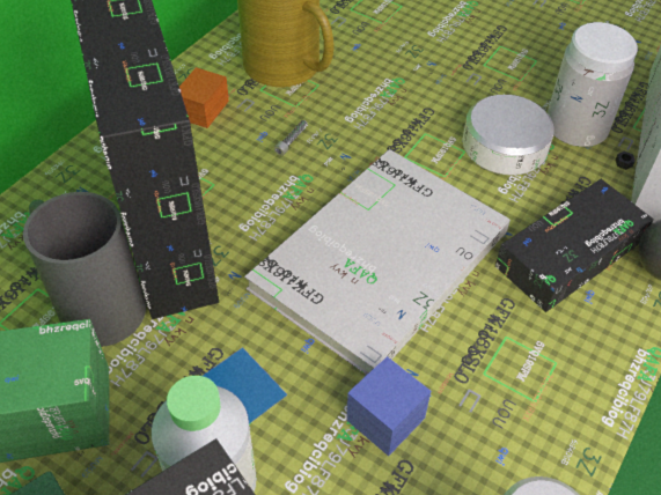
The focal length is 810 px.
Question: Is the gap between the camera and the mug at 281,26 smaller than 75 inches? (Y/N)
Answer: Y

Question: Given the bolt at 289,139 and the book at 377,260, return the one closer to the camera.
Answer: the book

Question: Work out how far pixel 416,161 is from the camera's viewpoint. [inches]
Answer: 31 inches

